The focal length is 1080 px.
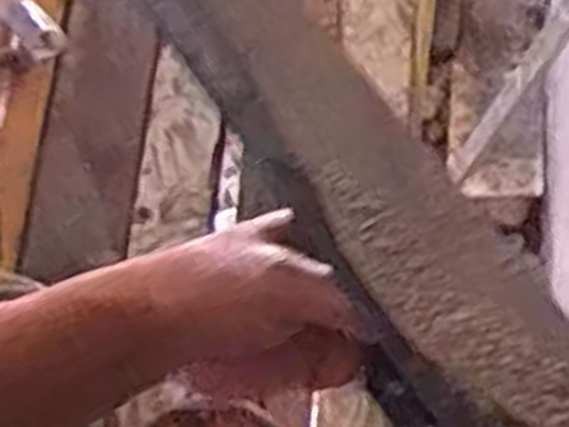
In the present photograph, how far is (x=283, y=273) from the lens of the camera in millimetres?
427

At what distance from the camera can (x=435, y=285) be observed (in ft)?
1.391

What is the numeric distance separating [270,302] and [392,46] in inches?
56.63

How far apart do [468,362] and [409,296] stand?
0.034 m

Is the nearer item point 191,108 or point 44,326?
point 44,326

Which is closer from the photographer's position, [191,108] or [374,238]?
[374,238]

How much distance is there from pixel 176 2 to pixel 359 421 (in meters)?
0.807

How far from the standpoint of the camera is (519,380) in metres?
0.418

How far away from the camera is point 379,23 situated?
183.6cm

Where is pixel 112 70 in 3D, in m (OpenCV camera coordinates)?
(-0.284, -0.238, 1.862)

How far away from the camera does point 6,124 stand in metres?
1.857

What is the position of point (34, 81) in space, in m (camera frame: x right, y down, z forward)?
(-0.411, -0.218, 1.855)

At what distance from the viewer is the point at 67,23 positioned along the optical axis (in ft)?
6.056

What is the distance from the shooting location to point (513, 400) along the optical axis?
413 millimetres

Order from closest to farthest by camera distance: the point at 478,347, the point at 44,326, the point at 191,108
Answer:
the point at 478,347, the point at 44,326, the point at 191,108

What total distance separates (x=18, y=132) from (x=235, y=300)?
1.496 m

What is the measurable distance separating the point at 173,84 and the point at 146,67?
60 mm

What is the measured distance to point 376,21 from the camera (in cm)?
183.4

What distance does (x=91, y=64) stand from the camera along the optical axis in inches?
73.51

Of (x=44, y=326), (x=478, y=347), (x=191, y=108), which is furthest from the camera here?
(x=191, y=108)

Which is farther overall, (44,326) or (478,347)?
(44,326)

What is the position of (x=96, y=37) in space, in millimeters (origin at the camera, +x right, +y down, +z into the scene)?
(-312, -293, 1865)

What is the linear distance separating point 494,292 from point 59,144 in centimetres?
151.8
